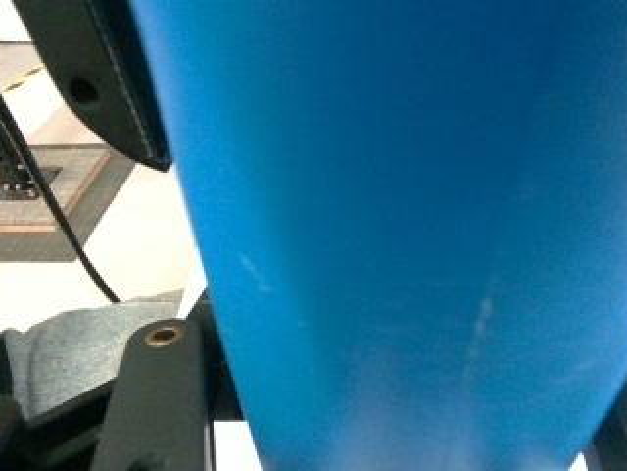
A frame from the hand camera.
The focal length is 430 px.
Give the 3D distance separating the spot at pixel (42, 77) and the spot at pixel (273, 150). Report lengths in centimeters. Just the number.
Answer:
281.0
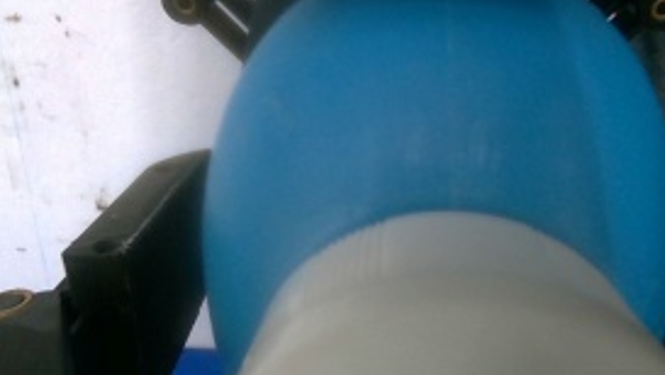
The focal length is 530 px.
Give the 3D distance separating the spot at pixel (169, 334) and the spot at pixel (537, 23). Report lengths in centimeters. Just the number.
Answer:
7.1
